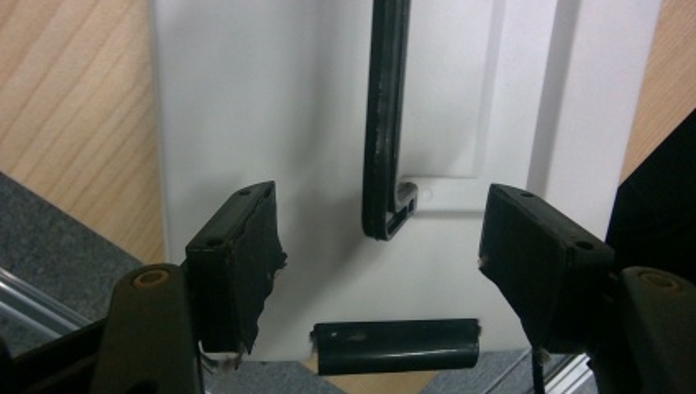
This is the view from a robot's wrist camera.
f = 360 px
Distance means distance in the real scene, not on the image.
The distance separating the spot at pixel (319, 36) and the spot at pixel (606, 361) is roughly 5 in.
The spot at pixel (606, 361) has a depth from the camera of 3 in.
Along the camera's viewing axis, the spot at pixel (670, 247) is 11 in out.
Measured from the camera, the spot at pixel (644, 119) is 7 in away.
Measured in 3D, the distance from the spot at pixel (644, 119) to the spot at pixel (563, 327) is 6 in.
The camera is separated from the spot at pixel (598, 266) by 3 in.
